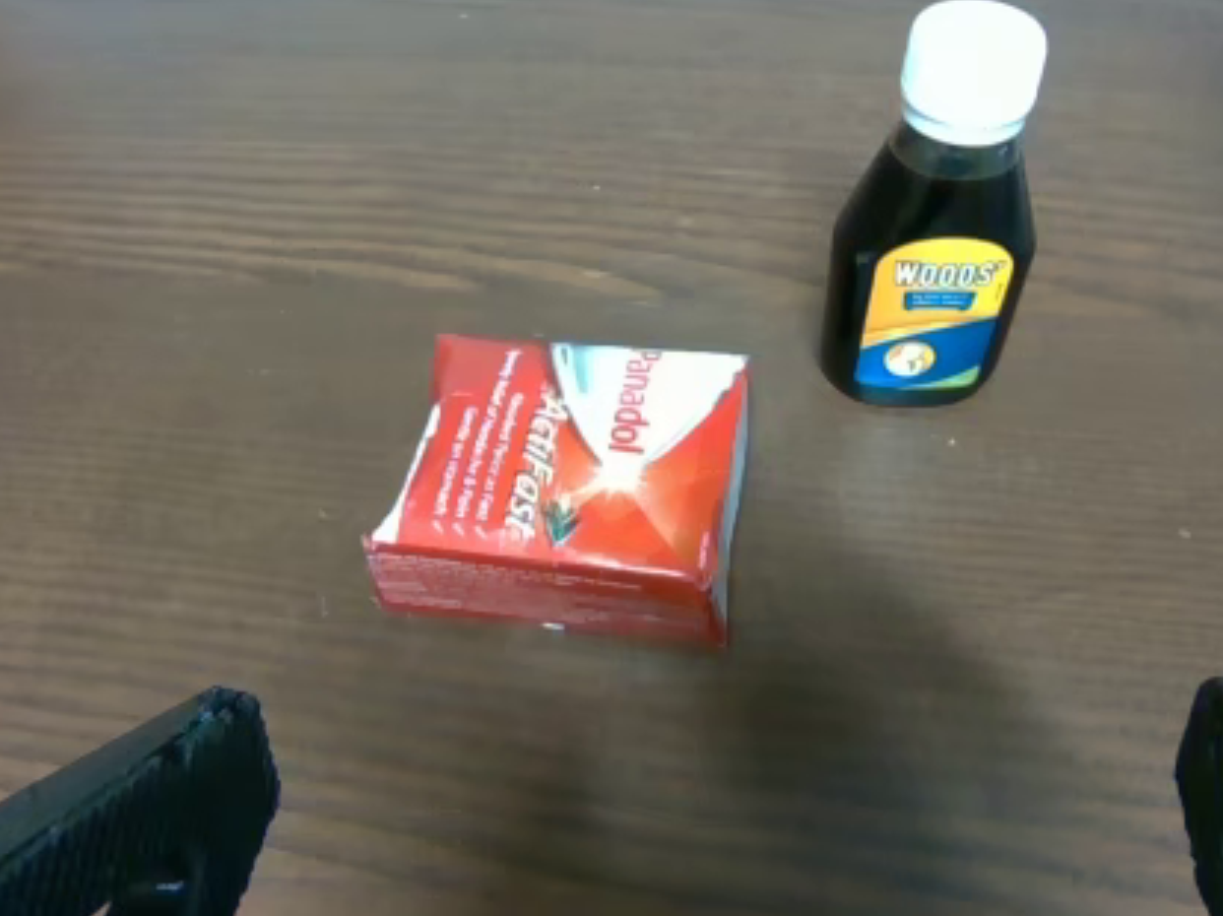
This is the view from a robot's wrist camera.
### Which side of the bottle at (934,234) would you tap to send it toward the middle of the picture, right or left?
right

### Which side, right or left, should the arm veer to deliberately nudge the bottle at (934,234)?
right

